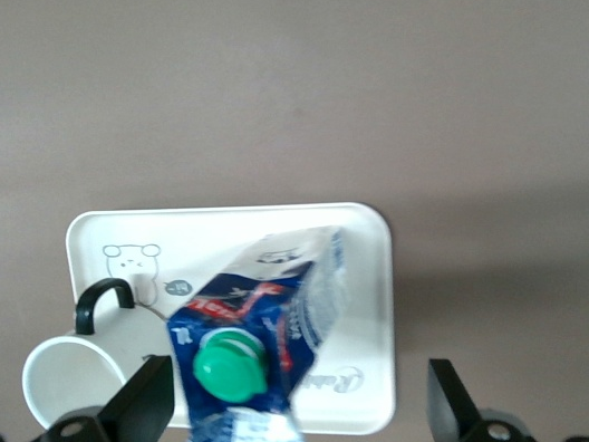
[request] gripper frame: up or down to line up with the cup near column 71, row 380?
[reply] down
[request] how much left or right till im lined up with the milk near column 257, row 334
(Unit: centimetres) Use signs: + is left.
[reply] 2.0
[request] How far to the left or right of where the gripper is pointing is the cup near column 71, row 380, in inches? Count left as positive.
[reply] 9.1
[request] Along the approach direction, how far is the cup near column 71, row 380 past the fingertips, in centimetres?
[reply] 22.5
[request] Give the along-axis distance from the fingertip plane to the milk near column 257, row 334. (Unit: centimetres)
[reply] 1.3
